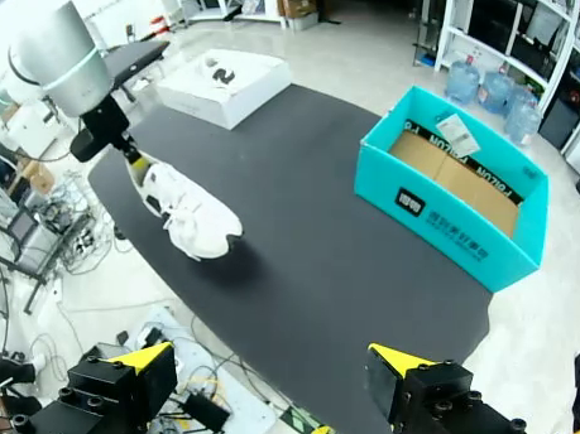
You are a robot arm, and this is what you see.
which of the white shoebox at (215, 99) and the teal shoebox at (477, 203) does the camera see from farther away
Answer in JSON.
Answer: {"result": "white shoebox"}
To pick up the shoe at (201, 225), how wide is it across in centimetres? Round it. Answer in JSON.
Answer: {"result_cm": 10}
